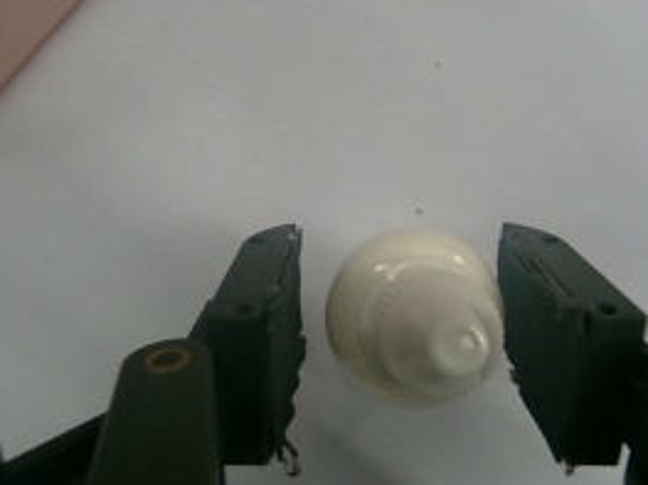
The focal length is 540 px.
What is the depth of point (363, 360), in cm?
8.3
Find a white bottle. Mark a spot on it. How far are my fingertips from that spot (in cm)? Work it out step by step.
Where the fingertips would meet: pixel (396, 267), depth: about 11.2 cm
White bottle: pixel (415, 306), depth: about 7.9 cm
Forward = object depth - fingertip depth = 7.9 - 11.2 = -3.3 cm
Right of the fingertips: about 0.0 cm
Down from the fingertips: about 0.4 cm
Total distance = sqrt(forward^2 + right^2 + down^2) = sqrt((-3.3)^2 + 0.0^2 + 0.4^2) = 3.3 cm
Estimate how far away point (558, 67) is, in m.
0.147
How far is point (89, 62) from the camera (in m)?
0.145
